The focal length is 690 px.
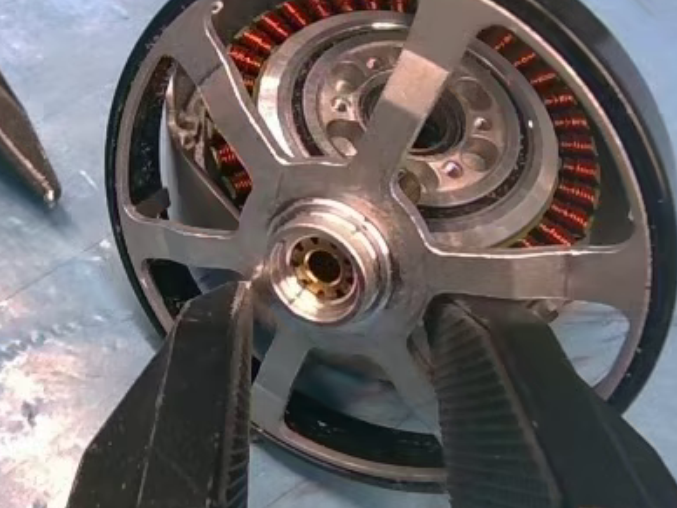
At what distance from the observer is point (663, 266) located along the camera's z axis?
91 mm

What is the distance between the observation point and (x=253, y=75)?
0.330 feet

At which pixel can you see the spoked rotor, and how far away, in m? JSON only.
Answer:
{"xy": [391, 199], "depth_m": 0.094}

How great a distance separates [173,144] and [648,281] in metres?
0.072

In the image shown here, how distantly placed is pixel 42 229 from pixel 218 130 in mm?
59

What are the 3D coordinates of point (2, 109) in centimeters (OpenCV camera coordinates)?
(-6.6, -2.8, 12.8)

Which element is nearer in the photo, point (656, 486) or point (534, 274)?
point (656, 486)

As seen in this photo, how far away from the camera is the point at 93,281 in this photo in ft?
0.443

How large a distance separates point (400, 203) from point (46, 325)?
76 mm

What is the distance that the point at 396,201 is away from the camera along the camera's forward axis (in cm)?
9.4

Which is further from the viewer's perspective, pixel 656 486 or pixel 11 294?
pixel 11 294

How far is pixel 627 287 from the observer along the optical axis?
0.092 m

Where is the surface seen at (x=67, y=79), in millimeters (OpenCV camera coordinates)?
(-64, -42, 157)

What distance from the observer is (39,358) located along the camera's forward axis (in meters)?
0.125

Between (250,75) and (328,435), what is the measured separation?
0.061 m

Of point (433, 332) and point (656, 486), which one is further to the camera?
point (433, 332)

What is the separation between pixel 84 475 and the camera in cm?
6.2

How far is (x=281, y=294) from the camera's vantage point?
0.097 metres
